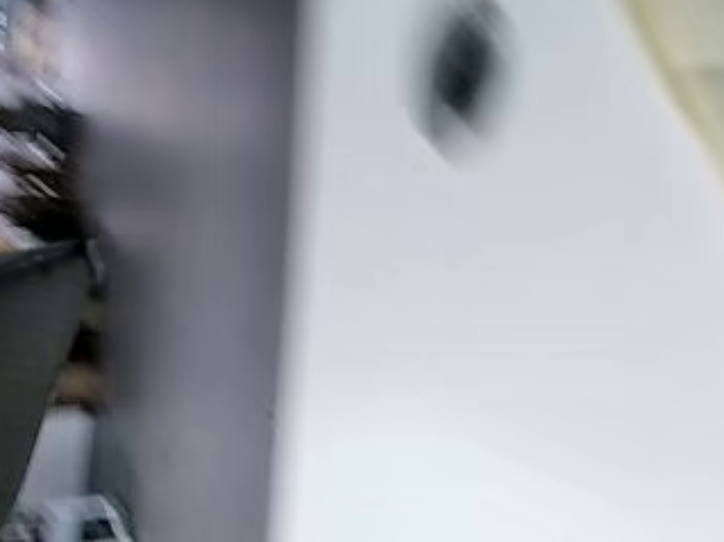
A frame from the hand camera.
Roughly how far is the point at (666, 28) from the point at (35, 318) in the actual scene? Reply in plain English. 181 mm or so.
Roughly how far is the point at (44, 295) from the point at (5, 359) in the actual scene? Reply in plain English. 10 mm or so.
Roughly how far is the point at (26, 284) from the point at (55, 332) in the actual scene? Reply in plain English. 9 mm or so.
